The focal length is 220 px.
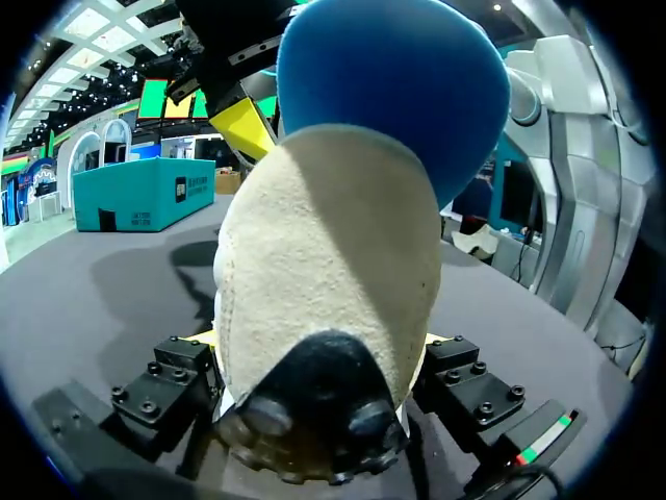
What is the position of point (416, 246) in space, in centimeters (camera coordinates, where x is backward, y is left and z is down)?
(-5.2, -2.3, -0.1)

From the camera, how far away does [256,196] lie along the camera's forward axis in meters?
0.052

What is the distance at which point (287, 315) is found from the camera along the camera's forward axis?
0.156 feet

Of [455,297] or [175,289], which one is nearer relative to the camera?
[175,289]

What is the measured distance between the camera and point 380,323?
0.048 metres

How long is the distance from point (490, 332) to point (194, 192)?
0.629 metres

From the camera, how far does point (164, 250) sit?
0.258 metres

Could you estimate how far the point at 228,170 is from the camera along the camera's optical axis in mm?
3074

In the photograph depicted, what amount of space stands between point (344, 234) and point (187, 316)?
0.532 feet

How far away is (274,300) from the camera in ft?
0.159

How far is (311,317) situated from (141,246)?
1.182ft

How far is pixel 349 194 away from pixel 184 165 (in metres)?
0.507

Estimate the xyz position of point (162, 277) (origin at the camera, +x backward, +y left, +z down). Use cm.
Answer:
(-19.3, 18.0, 3.1)

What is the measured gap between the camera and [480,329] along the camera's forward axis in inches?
6.26

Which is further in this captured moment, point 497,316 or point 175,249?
point 175,249

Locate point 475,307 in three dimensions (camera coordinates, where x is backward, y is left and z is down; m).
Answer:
(-0.196, -0.164, 0.064)

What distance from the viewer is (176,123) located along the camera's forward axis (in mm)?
3726

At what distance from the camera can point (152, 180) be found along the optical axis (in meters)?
0.292

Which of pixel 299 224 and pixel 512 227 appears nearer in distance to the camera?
pixel 299 224

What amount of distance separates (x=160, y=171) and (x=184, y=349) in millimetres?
392

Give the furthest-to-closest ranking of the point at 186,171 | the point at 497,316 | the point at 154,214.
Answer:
the point at 186,171 → the point at 154,214 → the point at 497,316

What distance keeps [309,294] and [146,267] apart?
269 mm

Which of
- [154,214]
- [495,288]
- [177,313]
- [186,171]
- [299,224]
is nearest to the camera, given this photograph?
[299,224]
